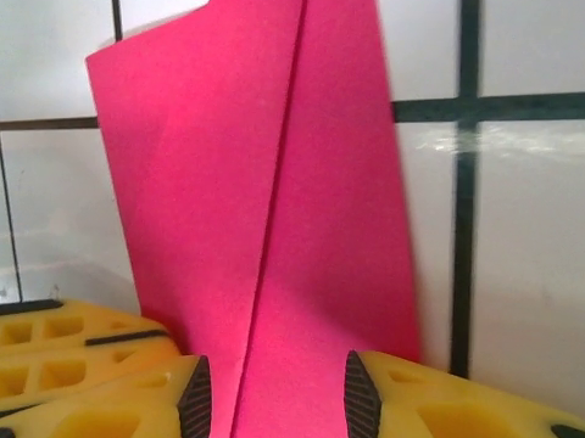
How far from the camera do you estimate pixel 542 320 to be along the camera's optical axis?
8.1cm

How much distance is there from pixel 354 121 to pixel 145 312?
9.4 cm

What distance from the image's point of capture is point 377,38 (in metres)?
0.088

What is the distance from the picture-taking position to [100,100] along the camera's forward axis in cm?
14.6

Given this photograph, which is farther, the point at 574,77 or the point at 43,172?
the point at 43,172

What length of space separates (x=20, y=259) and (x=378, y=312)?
17.9 centimetres

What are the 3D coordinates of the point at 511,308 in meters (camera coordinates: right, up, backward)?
(0.037, -0.015, -0.083)

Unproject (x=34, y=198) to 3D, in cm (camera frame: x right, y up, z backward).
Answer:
(-10.5, 0.8, -19.0)

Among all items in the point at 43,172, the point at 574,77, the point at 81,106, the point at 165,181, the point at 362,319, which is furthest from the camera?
the point at 43,172

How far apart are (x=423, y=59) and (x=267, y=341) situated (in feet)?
0.242

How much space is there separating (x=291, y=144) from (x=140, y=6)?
6.3 cm

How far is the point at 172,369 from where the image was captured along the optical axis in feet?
0.267

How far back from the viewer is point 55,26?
0.511 ft

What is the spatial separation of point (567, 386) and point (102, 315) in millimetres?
115

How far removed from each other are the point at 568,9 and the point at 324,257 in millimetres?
61

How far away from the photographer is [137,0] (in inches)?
5.02

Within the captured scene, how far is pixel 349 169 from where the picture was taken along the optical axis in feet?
0.317

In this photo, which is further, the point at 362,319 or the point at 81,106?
the point at 81,106

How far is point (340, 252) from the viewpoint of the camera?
10.2cm

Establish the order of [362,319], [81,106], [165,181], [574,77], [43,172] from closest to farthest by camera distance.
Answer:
[574,77] < [362,319] < [165,181] < [81,106] < [43,172]

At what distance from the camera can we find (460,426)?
0.074 m

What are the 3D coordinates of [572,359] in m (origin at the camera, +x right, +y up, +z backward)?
(0.044, -0.022, -0.079)

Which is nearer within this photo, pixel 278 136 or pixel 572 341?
pixel 572 341
